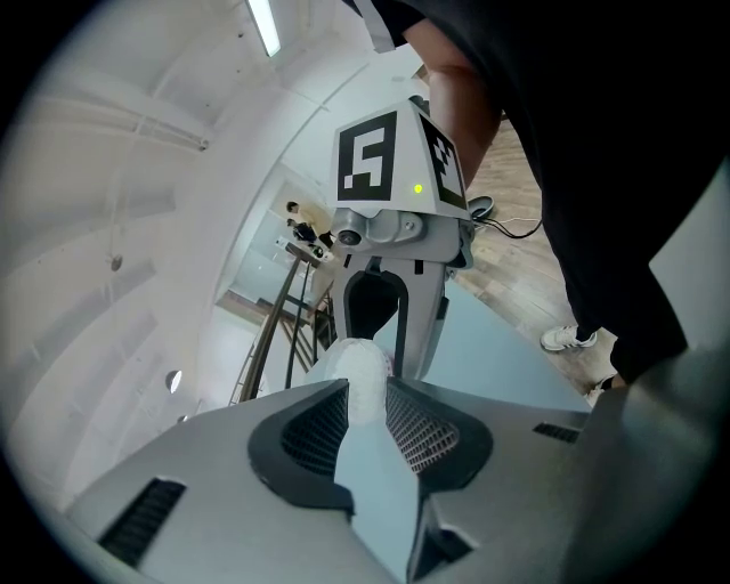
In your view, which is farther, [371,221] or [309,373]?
[309,373]

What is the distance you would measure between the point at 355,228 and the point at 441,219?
2.51 inches

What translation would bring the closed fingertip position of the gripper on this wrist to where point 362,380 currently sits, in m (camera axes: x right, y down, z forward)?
(-0.010, 0.009, 0.004)

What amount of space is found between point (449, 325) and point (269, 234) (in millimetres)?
4851

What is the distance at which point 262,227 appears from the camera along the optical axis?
3.937m

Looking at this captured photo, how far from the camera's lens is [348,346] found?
135 millimetres

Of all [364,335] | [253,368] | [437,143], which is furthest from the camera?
[253,368]

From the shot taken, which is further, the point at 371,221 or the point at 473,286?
the point at 473,286

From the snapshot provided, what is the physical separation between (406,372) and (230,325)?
4.903 metres

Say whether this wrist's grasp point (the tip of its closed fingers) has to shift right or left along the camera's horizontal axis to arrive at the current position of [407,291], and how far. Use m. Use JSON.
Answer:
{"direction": "right", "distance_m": 0.024}

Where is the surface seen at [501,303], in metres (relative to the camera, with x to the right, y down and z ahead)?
(0.870, 0.070, 0.924)

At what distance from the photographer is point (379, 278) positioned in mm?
149

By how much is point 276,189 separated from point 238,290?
295.4 centimetres

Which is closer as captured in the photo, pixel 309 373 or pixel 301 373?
pixel 309 373

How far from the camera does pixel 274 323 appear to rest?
1.240m

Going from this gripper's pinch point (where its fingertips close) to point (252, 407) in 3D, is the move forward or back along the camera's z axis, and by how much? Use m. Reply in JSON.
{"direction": "back", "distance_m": 0.061}

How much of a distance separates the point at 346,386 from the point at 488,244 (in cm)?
160.0

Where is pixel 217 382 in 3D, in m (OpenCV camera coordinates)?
(-4.579, 2.805, 4.025)

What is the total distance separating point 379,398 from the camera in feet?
0.337

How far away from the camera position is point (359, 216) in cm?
12.7

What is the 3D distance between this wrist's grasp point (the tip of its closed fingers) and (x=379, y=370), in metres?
0.015

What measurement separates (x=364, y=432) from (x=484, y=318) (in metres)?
0.413

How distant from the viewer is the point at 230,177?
2.108 meters

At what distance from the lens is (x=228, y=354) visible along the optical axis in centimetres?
383.4

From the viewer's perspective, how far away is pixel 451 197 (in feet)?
0.330

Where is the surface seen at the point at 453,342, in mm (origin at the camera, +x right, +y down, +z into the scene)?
(176, 99, 312)

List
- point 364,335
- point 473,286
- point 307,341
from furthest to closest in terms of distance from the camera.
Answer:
point 307,341
point 473,286
point 364,335
